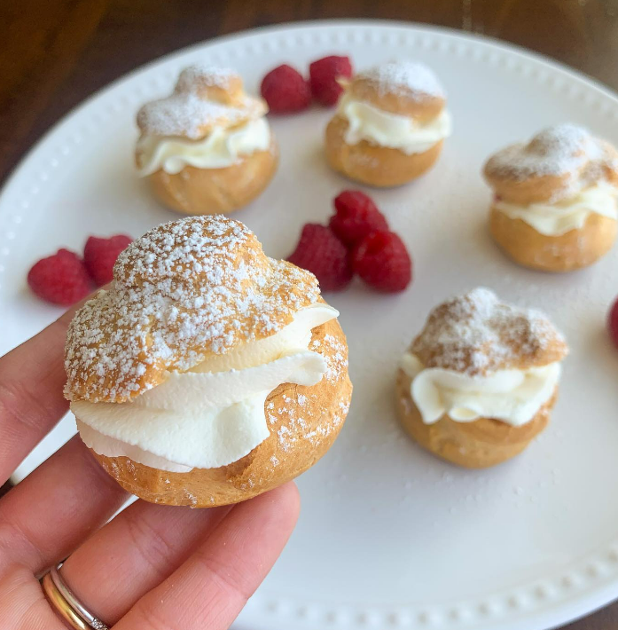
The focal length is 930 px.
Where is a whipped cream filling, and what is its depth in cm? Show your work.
Pixel: (207, 403)
Edge pixels: (100, 453), (337, 315)
Size in the image = √((337 − 100)² + (453 − 315)²) = 274 px
Physical size ≈ 5.4 cm
Distance from the camera = focal length × physical size / size in the image = 930 × 5.4 / 274 = 18.3 cm
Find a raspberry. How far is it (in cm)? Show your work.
Pixel: (323, 257)
Edge pixels: (302, 228), (345, 287)
Size in the image = √((345 − 302)² + (287 − 228)²) = 73 px
Physical size ≈ 2.2 cm
Distance from the camera = focal length × physical size / size in the image = 930 × 2.2 / 73 = 28.0 cm
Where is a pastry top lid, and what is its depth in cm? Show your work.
Pixel: (180, 306)
Edge pixels: (65, 365), (286, 262)
Size in the image = √((286 − 65)² + (365 − 262)²) = 244 px
Physical size ≈ 4.8 cm
Distance from the camera = focal length × physical size / size in the image = 930 × 4.8 / 244 = 18.3 cm
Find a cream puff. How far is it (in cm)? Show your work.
Pixel: (206, 367)
Edge pixels: (158, 226), (254, 495)
Size in the image = √((254 − 158)² + (495 − 226)²) = 286 px
Physical size ≈ 5.6 cm
Distance from the camera = focal length × physical size / size in the image = 930 × 5.6 / 286 = 18.2 cm
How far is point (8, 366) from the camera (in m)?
0.227
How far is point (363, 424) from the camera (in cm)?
25.8
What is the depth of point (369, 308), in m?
0.284
